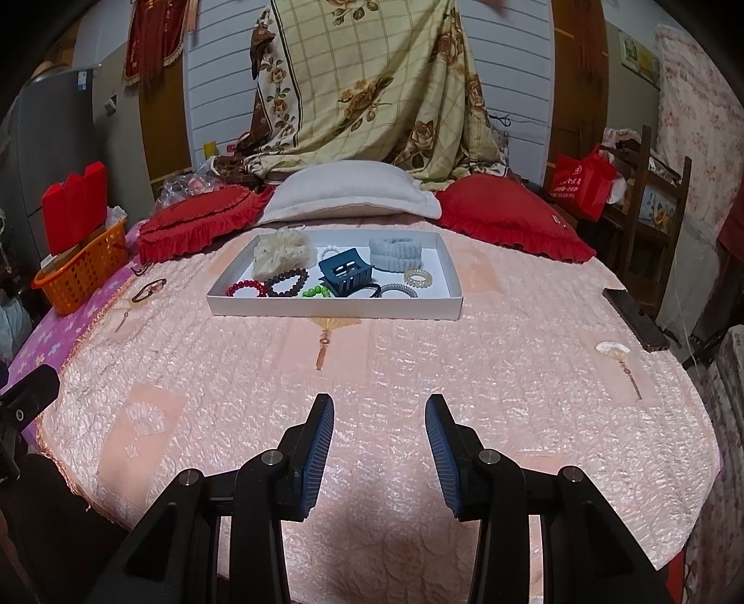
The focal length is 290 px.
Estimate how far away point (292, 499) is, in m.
0.06
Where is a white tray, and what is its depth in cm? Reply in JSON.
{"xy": [440, 300], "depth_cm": 32.6}
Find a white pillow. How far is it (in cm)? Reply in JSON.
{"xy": [337, 189], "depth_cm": 55.2}
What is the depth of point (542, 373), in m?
0.28
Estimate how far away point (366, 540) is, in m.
0.16
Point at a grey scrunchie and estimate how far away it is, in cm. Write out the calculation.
Location: (388, 254)
Opposite edges: (370, 255), (421, 255)
Apparent size = 421 - 370 = 51 px
Real size: about 7.7 cm
Depth = focal length * real size / apparent size = 290 * 7.7 / 51 = 43.8 cm
